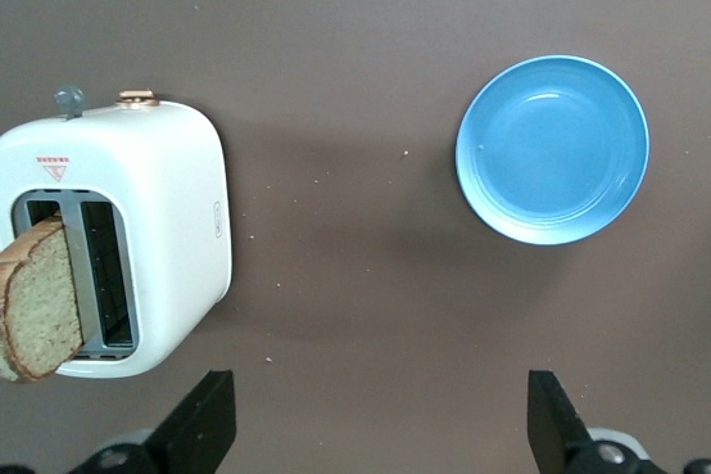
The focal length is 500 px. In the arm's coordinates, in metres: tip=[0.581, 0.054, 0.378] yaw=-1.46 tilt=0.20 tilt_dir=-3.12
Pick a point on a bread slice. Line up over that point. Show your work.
Bread slice: pixel (41, 337)
Where the gripper would land: (411, 146)
Error right in the image: about -0.274 m
Error up in the image: about -0.098 m
Image right, in the arm's axes = (cos(yaw), sin(yaw)) = (cos(-1.46), sin(-1.46)) = (0.111, -0.994)
Image up, in the arm's axes = (-sin(yaw), cos(yaw)) = (0.994, 0.111)
Move = error right * image right + error up * image up = -0.274 * (0.111, -0.994) + (-0.098) * (0.994, 0.111) = (-0.128, 0.261) m
Target = tip + move = (0.581, 0.054) + (-0.128, 0.261) = (0.453, 0.315) m
Distance to move = sqrt((-0.128)^2 + 0.261^2) = 0.291 m
Lined up before the move (within 0.02 m)? 0.291 >= 0.02, so no
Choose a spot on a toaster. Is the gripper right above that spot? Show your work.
Toaster: pixel (130, 172)
Where the gripper would land: (411, 146)
Error right in the image: about -0.210 m
Error up in the image: about 0.016 m, ignoring height (the point only appears below the landing spot because of the viewpoint)
Image right, in the arm's axes = (cos(yaw), sin(yaw)) = (cos(-1.46), sin(-1.46)) = (0.111, -0.994)
Image up, in the arm's axes = (-sin(yaw), cos(yaw)) = (0.994, 0.111)
Move = error right * image right + error up * image up = -0.210 * (0.111, -0.994) + 0.016 * (0.994, 0.111) = (-0.007, 0.211) m
Target = tip + move = (0.581, 0.054) + (-0.007, 0.211) = (0.574, 0.265) m
Distance to move = sqrt((-0.007)^2 + 0.211^2) = 0.211 m
Lined up (within 0.02 m)? 0.211 >= 0.02, so no
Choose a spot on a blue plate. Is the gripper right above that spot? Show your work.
Blue plate: pixel (555, 140)
Where the gripper would land: (411, 146)
Error right in the image: about 0.153 m
Error up in the image: about 0.005 m
Image right, in the arm's axes = (cos(yaw), sin(yaw)) = (cos(-1.46), sin(-1.46)) = (0.111, -0.994)
Image up, in the arm's axes = (-sin(yaw), cos(yaw)) = (0.994, 0.111)
Move = error right * image right + error up * image up = 0.153 * (0.111, -0.994) + 0.005 * (0.994, 0.111) = (0.022, -0.152) m
Target = tip + move = (0.581, 0.054) + (0.022, -0.152) = (0.603, -0.098) m
Distance to move = sqrt(0.022^2 + (-0.152)^2) = 0.154 m
Lined up (within 0.02 m)? 0.154 >= 0.02, so no
